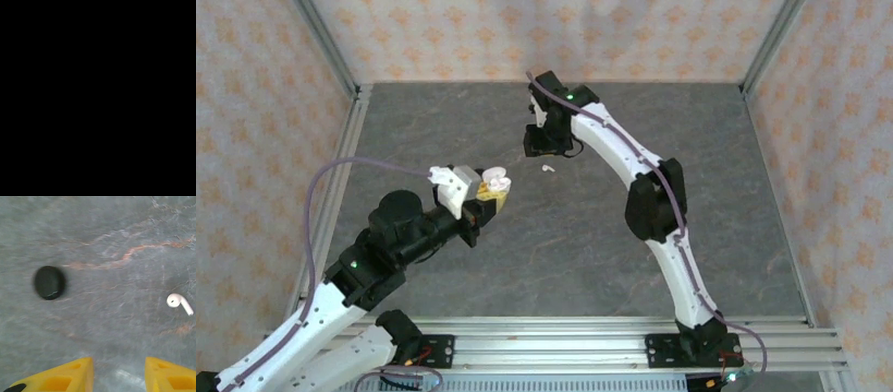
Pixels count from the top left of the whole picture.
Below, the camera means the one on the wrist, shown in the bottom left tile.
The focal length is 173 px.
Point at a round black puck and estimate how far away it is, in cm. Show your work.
Position in the image: (49, 282)
Endpoints: (49, 266), (49, 300)
Size in pixels = 300 - 266 = 34 px
Real size ≈ 4.8 cm
Depth = focal length · real size / size in pixels = 173 · 4.8 / 34 = 24.4 cm
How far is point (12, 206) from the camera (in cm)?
26.9
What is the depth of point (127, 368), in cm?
23.3
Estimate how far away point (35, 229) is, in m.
0.259
